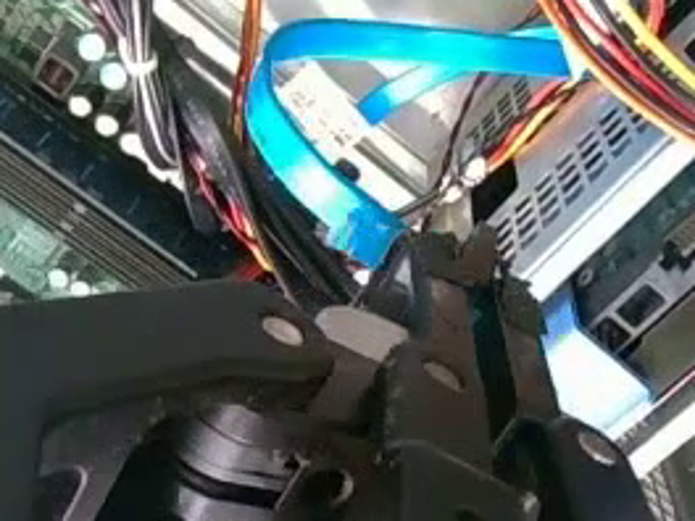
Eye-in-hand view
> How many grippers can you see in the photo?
One gripper
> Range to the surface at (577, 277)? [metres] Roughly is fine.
0.20
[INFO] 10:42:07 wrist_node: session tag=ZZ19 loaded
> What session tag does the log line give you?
ZZ19
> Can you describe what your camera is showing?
A black gripper reaches into what looks like the inside of a computer, with a flat blue cable, bundles of coloured wires, green circuit boards and a vented metal box around it.
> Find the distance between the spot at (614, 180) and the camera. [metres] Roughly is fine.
0.19
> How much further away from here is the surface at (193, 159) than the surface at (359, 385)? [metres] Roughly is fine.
0.15
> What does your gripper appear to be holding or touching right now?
The tips of my gripper are at the end of a flat, bright blue cable.
